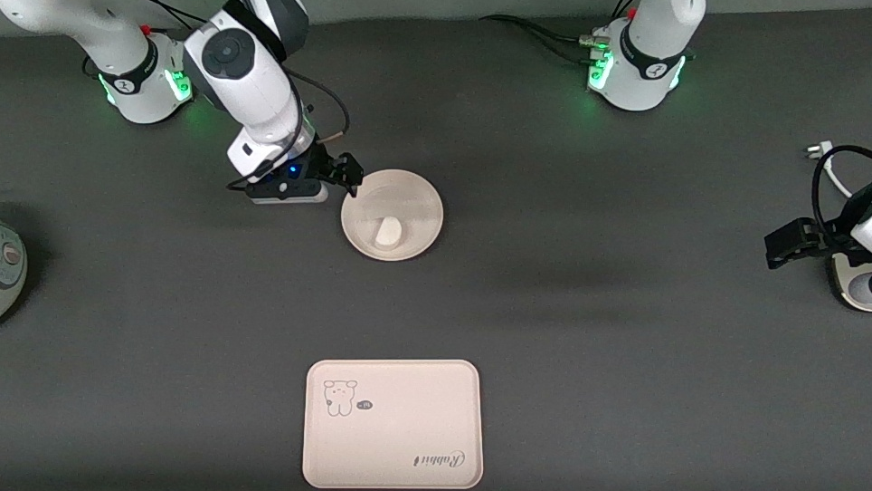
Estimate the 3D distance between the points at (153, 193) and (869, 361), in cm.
136.2
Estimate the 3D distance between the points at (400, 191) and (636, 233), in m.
0.461
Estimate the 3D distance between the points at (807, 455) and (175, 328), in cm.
111.5
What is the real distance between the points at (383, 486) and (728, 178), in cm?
89.1
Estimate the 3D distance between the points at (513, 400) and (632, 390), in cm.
20.7
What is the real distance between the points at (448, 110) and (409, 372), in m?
0.564
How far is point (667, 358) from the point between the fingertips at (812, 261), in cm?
38.6
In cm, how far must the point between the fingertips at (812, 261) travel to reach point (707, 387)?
39.4
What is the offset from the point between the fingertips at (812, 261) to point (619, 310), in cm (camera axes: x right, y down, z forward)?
-6.6, 7.1, 38.8
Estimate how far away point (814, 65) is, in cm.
125.2
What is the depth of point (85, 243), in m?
1.175
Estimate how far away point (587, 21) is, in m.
1.315
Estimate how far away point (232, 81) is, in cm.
69.4
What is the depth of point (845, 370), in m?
1.020
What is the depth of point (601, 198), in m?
1.156
